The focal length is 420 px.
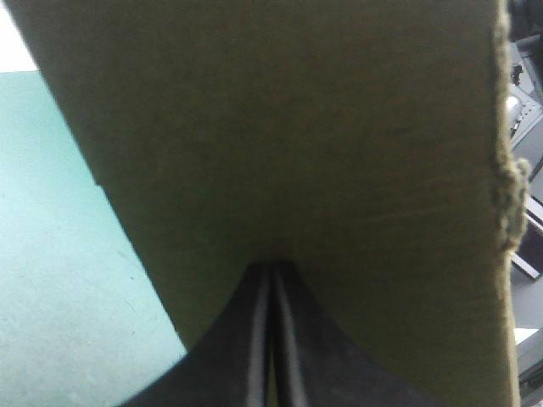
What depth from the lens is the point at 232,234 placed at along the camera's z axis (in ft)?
0.38

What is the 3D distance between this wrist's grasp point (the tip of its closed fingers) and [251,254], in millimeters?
13

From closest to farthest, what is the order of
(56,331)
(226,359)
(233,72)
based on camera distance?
1. (226,359)
2. (233,72)
3. (56,331)

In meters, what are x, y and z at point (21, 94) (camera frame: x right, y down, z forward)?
(-0.376, -0.135, 0.647)

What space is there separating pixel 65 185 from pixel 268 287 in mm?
516

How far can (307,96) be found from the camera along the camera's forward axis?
0.10m

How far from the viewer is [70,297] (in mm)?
420

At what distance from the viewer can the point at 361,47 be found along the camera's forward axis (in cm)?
9.1

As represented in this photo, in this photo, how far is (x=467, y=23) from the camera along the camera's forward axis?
0.09m

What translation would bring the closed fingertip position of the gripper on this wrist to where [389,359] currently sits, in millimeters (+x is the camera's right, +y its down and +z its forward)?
(33, 19, 2)

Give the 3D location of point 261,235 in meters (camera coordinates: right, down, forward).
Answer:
(-0.002, 0.014, 0.114)

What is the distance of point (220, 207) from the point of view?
0.11 metres

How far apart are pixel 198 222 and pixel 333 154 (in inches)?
1.67

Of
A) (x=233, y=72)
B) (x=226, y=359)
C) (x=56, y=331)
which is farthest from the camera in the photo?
(x=56, y=331)

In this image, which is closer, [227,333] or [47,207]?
[227,333]

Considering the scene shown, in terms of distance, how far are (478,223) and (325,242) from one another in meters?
0.04

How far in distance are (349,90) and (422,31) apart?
0.02 m

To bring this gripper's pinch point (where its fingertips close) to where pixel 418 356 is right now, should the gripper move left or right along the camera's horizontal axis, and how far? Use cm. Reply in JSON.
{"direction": "right", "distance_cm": 4.1}

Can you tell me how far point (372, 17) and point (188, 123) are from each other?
0.161 feet

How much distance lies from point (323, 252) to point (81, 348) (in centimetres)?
35.5

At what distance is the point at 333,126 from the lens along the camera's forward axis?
9.8 centimetres

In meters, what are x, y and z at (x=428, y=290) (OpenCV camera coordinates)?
(0.042, 0.028, 0.111)

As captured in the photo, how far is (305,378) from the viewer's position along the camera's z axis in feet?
0.21

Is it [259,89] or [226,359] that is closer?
[226,359]

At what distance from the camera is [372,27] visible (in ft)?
0.29

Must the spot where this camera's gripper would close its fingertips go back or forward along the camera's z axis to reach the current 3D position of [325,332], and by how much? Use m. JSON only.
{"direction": "back", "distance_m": 0.040}

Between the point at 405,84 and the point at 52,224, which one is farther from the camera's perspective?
the point at 52,224
